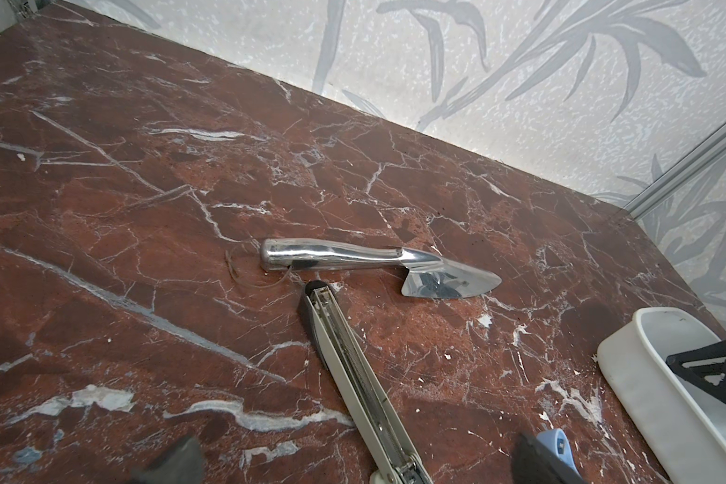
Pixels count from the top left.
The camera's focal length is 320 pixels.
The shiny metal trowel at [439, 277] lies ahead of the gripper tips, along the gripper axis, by 0.238 meters.
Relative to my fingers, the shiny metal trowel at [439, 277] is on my right.
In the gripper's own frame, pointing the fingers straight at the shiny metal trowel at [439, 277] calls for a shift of 0.094 meters right and 0.068 meters down.
